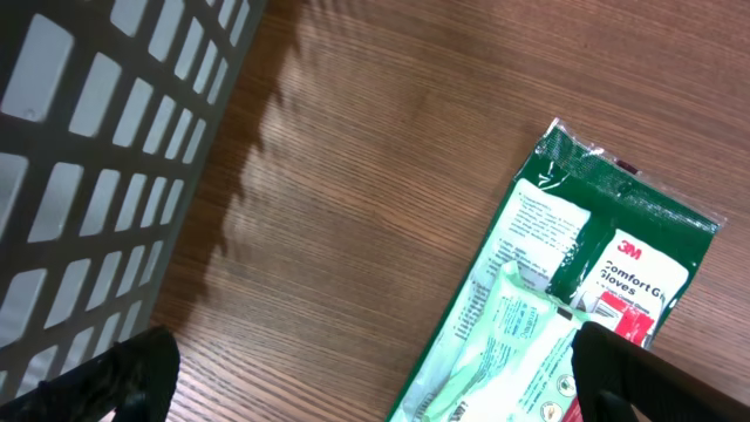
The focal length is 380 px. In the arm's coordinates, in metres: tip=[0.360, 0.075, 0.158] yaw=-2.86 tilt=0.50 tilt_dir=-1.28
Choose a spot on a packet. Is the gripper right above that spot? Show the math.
Packet: pixel (602, 236)
Where the gripper would land: (375, 270)
Gap right in the picture ~ 0.151 m
Gap up in the picture ~ 0.026 m
Picture right, in the arm's axes = (cos(yaw), sin(yaw)) = (cos(-2.86), sin(-2.86)) = (-0.961, -0.278)
Picture up, in the arm's axes = (-sin(yaw), cos(yaw)) = (0.278, -0.961)
Move = gap right * picture right + gap up * picture up = 0.151 * (-0.961, -0.278) + 0.026 * (0.278, -0.961) = (-0.138, -0.067) m
New position = tip + move = (0.360, 0.075) + (-0.138, -0.067) = (0.222, 0.008) m
Length of the move = sqrt((-0.138)**2 + (-0.067)**2) = 0.153 m
Lined up (within 0.02 m)? 0.153 >= 0.02, so no
